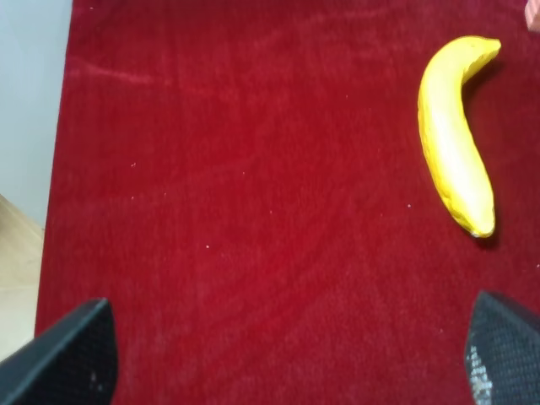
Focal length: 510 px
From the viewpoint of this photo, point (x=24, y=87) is 0.722 metres away.
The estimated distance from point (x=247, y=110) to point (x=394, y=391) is 0.260 metres.
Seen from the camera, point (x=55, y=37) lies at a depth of 0.644 metres.
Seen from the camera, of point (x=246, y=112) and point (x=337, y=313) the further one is point (x=246, y=112).
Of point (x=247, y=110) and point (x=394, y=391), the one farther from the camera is point (x=247, y=110).
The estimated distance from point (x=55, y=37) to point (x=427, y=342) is 0.558 metres.
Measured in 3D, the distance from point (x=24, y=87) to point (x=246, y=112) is 0.421 metres.
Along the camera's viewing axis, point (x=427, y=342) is 0.364 metres out.
